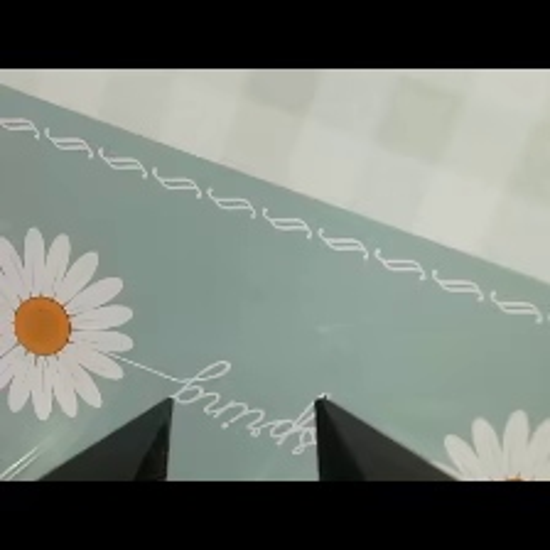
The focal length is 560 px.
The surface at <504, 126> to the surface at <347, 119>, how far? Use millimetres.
85 millimetres.
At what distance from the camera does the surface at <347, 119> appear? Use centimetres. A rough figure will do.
32 centimetres.
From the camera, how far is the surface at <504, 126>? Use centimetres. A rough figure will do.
31 centimetres.
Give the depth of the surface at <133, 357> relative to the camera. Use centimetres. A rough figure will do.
36 centimetres.
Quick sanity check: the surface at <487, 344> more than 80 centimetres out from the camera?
No.
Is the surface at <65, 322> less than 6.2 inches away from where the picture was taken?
No.
